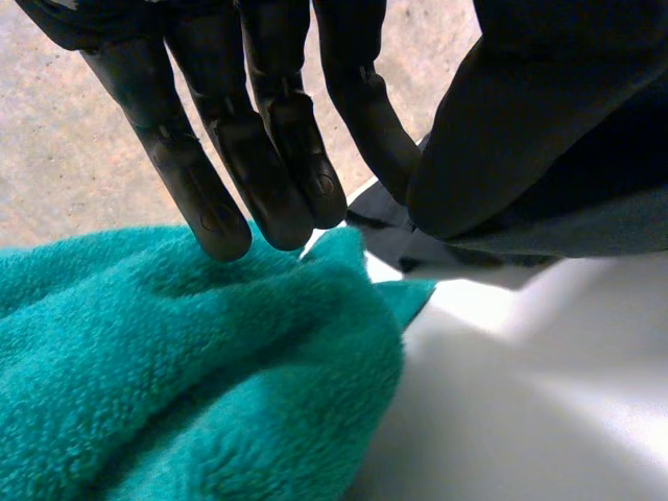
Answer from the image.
1. What's the depth of the spot at [458, 305] in this frame (centimetres)? Just the number.
20.5
2. please estimate depth for the spot at [548, 308]
Use centimetres. Just the number.
16.8
3. how far away is the spot at [420, 358] from the spot at [604, 329]
Use centimetres. Just the number.
7.5
4. Tell me the distance between the spot at [77, 109] and the spot at [548, 308]. Use centimetres. Just the number.
54.4
5. What's the z-distance of the spot at [420, 358] from the camera (centimetres)? Just the number.
18.9
